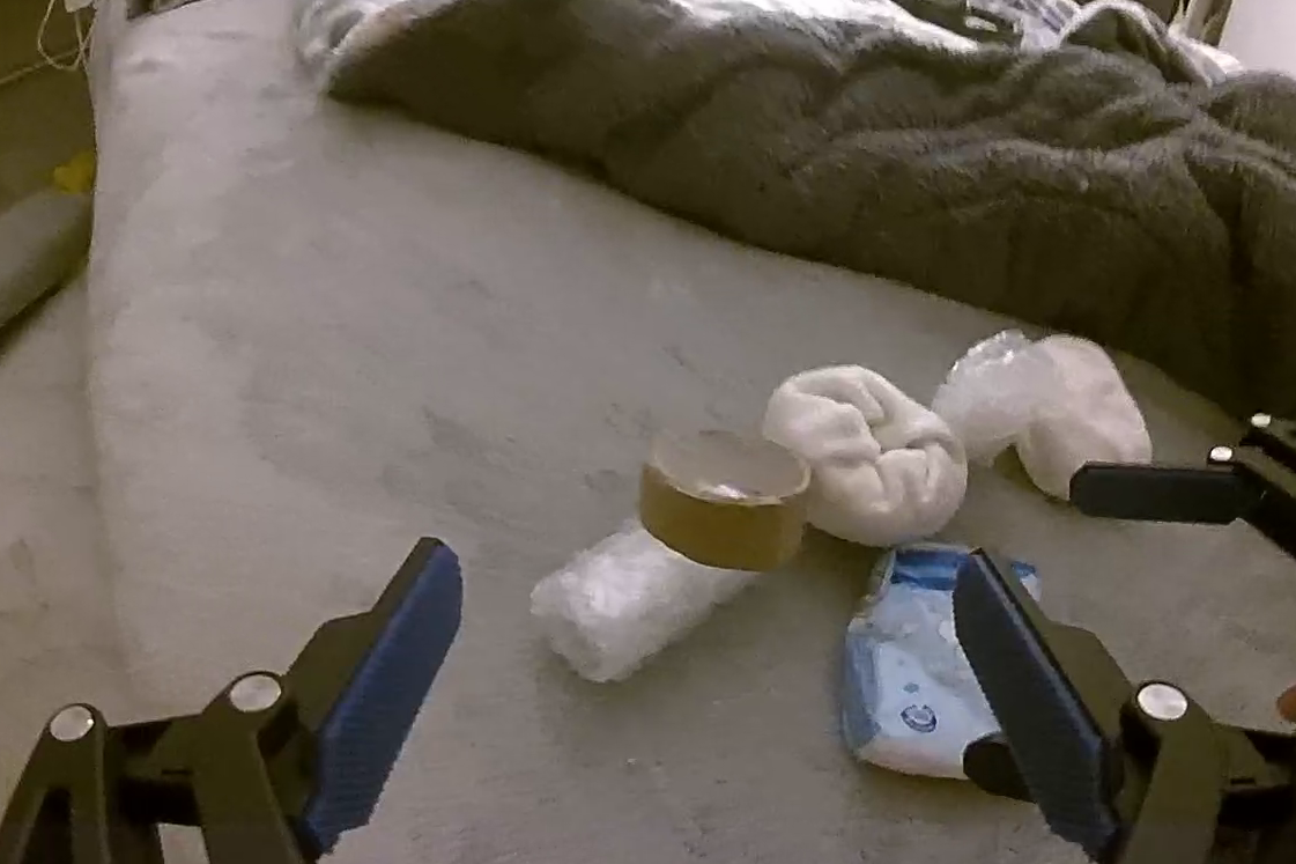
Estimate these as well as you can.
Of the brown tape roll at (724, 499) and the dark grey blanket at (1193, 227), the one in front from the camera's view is the brown tape roll.
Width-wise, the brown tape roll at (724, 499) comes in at 0.04 metres.
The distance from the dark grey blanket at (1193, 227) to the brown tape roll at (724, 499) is 0.27 metres.
